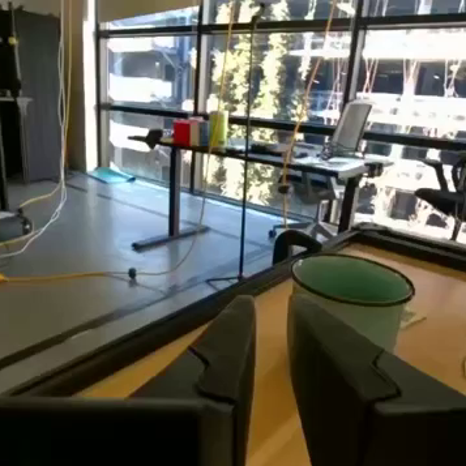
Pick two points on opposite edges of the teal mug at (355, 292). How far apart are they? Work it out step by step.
Physical span: about 10.6 cm
Endpoints: (297, 263), (401, 315)
Span in the image = sqrt((401 - 297)^2 + (315 - 263)^2) = 116 px
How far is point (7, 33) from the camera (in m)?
3.130
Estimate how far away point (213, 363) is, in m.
0.068
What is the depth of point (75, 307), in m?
2.210
